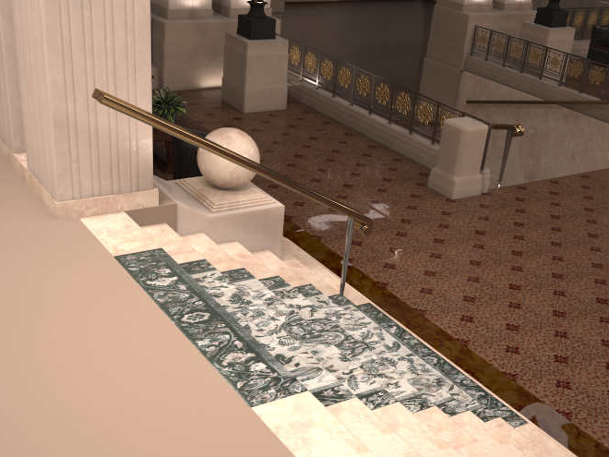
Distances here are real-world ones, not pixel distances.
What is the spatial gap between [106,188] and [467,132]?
15.4ft

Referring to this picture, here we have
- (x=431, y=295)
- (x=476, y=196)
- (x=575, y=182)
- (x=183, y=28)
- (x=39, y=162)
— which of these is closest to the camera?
(x=39, y=162)

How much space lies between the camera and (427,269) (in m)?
7.66

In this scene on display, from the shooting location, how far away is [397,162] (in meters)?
10.4

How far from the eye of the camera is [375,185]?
9608 mm

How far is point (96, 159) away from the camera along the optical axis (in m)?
5.65

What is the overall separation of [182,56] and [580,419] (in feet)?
28.6

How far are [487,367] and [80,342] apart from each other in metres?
3.24

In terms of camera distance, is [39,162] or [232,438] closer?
[232,438]

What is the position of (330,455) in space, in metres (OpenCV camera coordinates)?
(0.12, 1.02, 3.55)

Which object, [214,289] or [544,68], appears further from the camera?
[544,68]

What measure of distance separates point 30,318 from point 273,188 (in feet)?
16.5

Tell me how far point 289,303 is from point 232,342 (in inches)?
50.9

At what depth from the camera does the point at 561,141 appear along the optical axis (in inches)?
544

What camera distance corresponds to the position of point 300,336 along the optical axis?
16.4ft

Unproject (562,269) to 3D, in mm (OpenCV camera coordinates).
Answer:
(2507, 396, 7908)

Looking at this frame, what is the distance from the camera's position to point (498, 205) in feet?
30.6

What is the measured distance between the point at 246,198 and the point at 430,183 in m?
3.66

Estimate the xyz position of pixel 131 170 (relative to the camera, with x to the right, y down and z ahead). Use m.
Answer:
(-1.22, -0.40, 5.83)

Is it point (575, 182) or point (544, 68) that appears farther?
point (544, 68)

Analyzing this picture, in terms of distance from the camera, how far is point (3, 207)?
5.76 metres

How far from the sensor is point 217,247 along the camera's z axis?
607cm

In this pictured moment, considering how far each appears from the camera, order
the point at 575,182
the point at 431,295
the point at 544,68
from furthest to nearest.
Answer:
the point at 544,68, the point at 575,182, the point at 431,295
